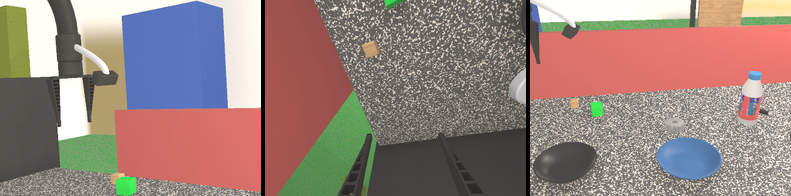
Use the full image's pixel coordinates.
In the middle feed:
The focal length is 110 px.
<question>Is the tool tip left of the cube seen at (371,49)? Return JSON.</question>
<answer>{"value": false}</answer>
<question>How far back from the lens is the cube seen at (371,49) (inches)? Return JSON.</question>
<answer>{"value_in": 7.3}</answer>
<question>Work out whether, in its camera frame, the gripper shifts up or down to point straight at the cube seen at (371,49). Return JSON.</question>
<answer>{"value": "up"}</answer>
